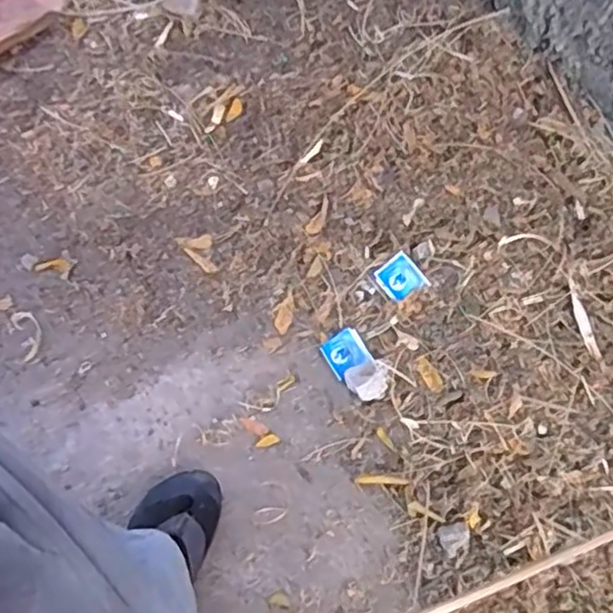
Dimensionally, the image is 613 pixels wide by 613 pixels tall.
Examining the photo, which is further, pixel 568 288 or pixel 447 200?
pixel 447 200

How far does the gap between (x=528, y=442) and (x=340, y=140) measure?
0.550 m

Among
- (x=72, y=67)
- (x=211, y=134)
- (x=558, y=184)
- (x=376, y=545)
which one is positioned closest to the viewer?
(x=376, y=545)

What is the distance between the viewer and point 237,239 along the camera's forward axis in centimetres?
105.1

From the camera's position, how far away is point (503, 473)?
816mm

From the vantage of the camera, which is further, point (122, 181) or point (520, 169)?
point (122, 181)

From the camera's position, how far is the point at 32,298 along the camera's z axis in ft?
3.454

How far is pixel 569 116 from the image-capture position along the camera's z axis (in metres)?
1.040

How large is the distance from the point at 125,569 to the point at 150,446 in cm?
26.6

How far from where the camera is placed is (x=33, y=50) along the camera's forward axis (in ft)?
4.232

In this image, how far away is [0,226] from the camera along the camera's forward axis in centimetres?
112.6

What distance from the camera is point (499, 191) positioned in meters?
1.005

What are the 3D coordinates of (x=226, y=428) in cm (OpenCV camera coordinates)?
(-10.7, 16.6, 90.0)

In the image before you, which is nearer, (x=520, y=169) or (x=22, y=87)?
(x=520, y=169)

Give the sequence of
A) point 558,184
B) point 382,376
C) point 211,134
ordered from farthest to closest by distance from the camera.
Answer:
1. point 211,134
2. point 558,184
3. point 382,376

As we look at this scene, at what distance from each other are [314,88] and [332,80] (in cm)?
3.2

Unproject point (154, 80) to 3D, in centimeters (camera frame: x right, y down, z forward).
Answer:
(-25.1, -37.4, 119.2)

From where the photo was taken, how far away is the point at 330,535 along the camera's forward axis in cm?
80.7

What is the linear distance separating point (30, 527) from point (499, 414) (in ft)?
1.834

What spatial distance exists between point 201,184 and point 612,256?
2.109ft

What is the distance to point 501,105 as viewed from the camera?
1068mm

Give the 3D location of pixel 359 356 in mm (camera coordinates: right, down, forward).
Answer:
(76, 73, 946)

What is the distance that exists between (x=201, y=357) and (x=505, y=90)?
0.636m
